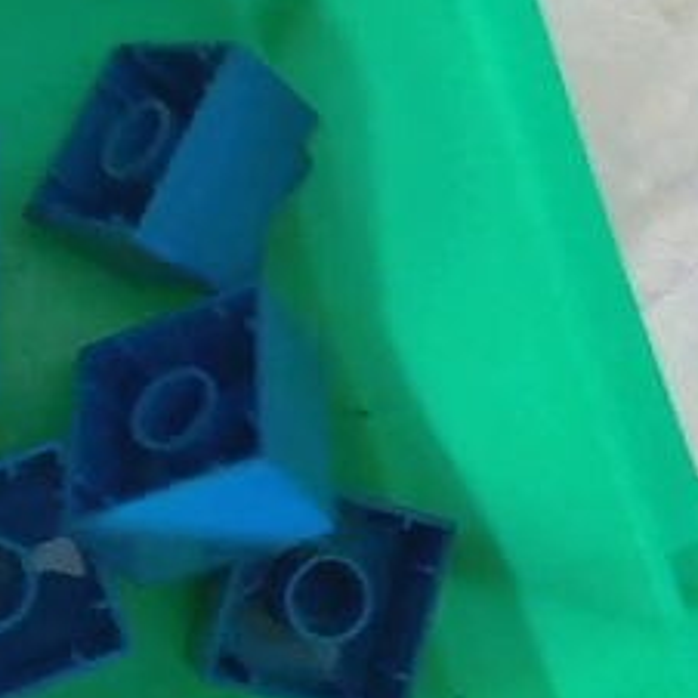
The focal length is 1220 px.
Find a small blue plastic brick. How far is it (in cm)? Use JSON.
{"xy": [177, 165], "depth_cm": 16.5}
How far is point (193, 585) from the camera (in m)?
0.19
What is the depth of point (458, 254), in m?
0.15
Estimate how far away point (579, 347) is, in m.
0.14
